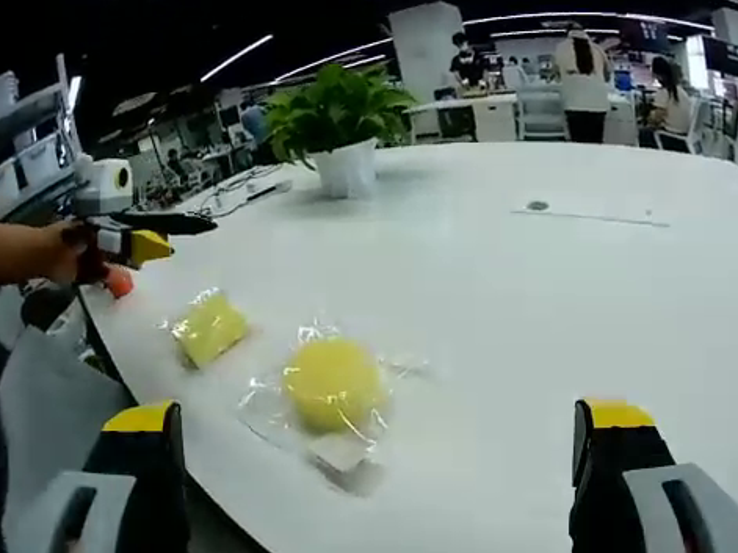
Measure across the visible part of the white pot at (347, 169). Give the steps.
Actual span ≈ 12.9 cm
Opposite edges: (321, 180), (373, 166)
Span in pixels = sqrt((373 - 321)^2 + (180 - 166)^2) = 54 px
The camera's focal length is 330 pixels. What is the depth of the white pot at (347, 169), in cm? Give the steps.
Depth = focal length * actual span / span in pixels = 330 * 12.9 / 54 = 78.8 cm
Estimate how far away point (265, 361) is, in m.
0.342
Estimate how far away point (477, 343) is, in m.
0.301
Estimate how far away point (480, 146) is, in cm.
107.3
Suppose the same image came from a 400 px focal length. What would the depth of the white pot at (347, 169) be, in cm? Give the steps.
Depth = focal length * actual span / span in pixels = 400 * 12.9 / 54 = 95.6 cm
